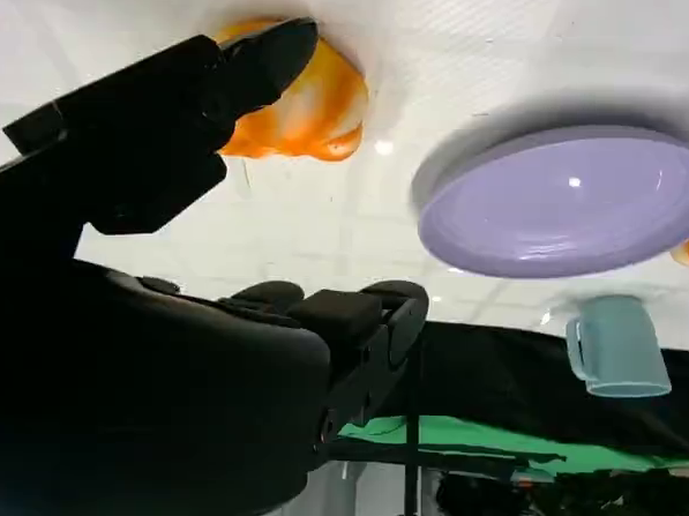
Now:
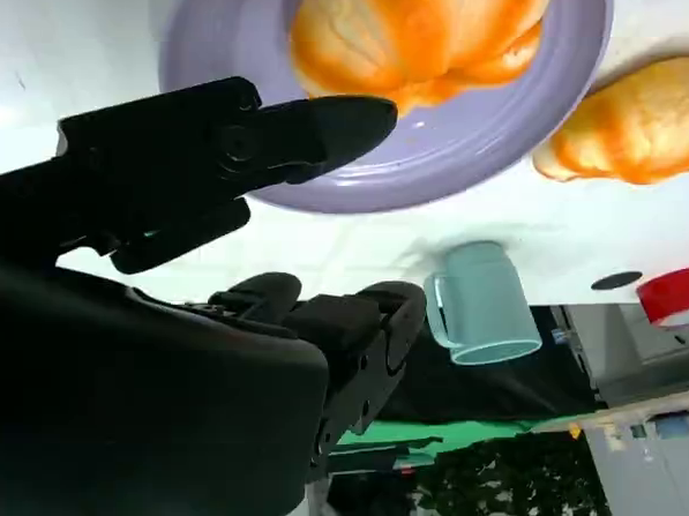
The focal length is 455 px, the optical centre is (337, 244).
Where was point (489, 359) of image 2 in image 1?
[622, 394]
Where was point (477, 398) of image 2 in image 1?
[606, 425]
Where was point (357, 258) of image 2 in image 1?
[511, 298]
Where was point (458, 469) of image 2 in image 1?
[578, 498]
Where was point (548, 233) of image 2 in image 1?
[686, 294]
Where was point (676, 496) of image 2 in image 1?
out of view
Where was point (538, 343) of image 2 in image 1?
[668, 387]
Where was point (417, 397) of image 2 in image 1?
[544, 414]
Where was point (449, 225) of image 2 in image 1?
[593, 282]
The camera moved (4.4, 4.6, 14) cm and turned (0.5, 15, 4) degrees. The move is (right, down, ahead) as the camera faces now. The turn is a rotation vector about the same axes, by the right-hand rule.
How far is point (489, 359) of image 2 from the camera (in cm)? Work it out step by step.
Same point in image 1: (622, 394)
Lens distortion: small
Without the rotation = (622, 394) rotated by (-0.5, -15, -4) degrees = (486, 367)
Disparity in y = 367 - 359 = 8 px, too small to triangulate
Estimated depth: about 40.6 cm
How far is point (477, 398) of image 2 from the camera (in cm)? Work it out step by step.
Same point in image 1: (606, 425)
Lens distortion: small
Without the rotation = (606, 425) rotated by (-0.5, -15, -4) degrees = (475, 396)
Disparity in x = 475 - 477 = -2 px, too small to triangulate
Estimated depth: about 88.1 cm
